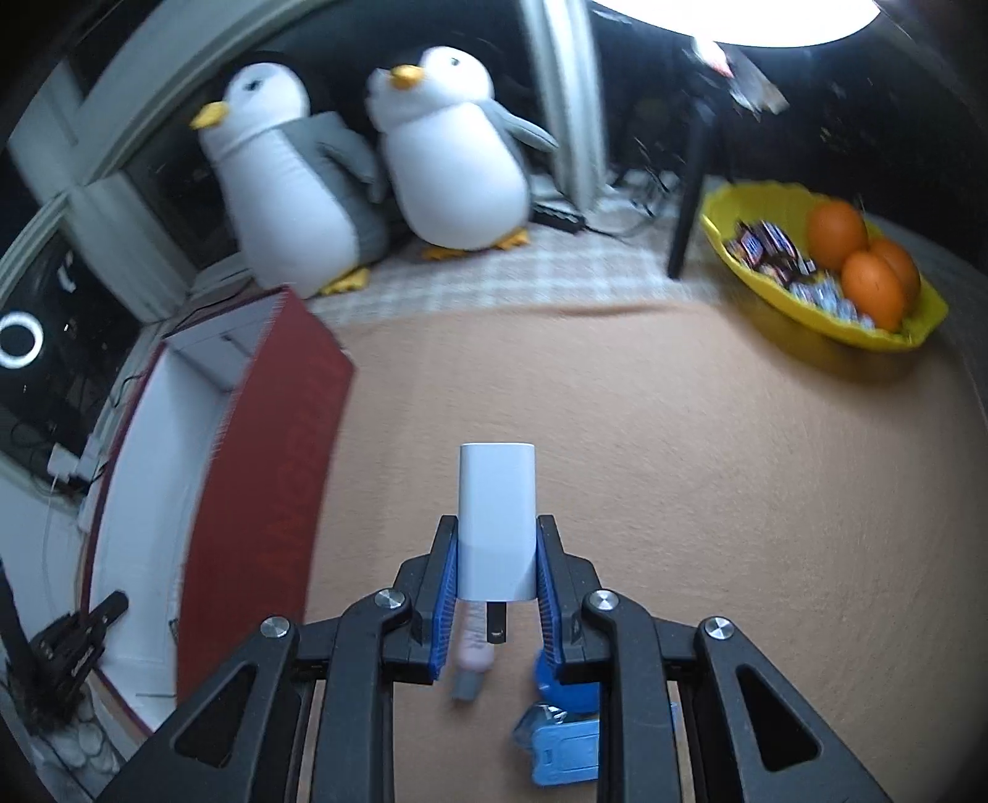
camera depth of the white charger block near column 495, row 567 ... 10.6 cm
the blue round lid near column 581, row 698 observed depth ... 15.6 cm
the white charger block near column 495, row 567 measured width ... 2.3 cm
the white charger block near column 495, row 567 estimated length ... 4.8 cm
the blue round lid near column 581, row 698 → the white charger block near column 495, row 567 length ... 11.8 cm
